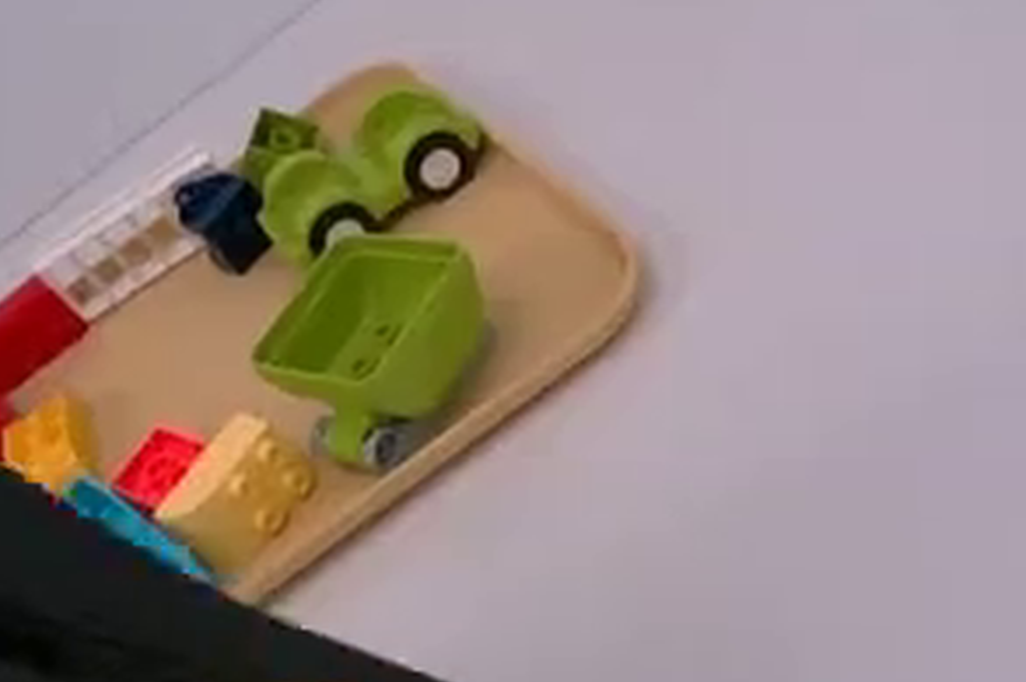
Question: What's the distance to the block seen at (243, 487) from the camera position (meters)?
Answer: 0.464m

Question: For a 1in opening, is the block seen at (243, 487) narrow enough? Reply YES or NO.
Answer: NO

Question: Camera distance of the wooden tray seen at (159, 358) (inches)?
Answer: 23.8in

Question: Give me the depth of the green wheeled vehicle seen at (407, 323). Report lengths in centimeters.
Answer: 43.9cm

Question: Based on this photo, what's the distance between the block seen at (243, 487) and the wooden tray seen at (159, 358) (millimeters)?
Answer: 155mm

